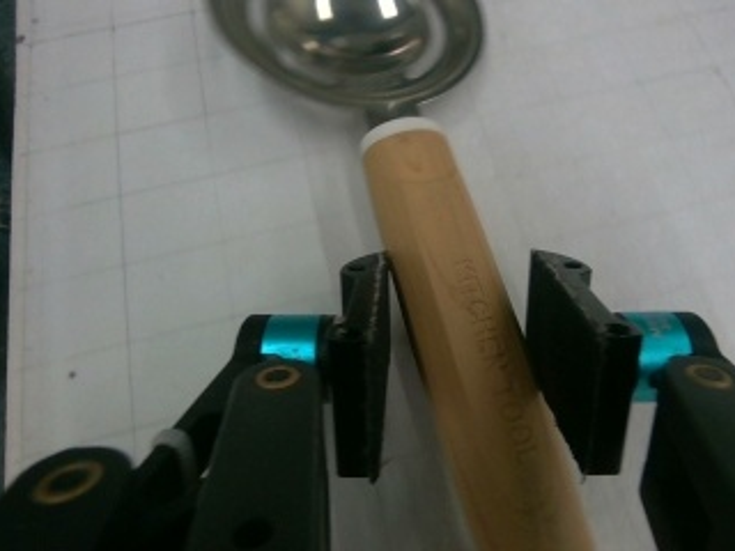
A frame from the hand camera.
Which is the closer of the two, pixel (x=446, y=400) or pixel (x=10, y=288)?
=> pixel (x=446, y=400)
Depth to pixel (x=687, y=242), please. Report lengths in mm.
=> 116
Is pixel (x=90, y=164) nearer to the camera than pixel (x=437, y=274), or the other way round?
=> pixel (x=437, y=274)
